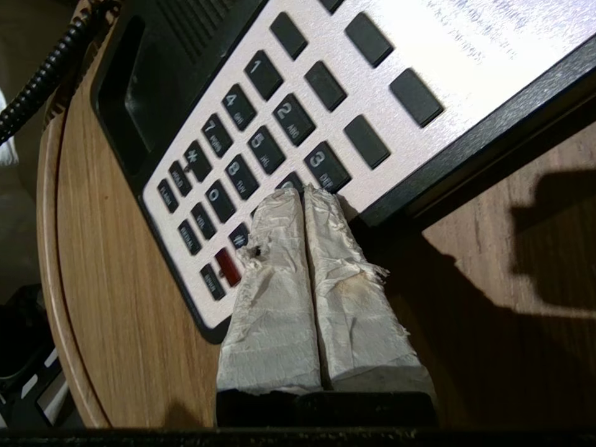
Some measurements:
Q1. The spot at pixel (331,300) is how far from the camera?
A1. 3.4in.

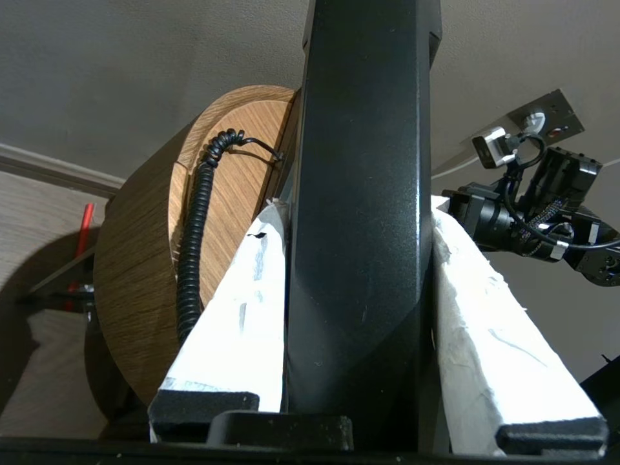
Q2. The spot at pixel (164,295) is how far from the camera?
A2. 13.1in.

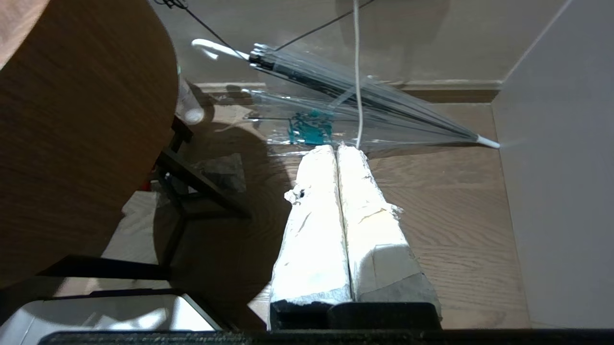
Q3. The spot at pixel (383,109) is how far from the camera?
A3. 26.1in.

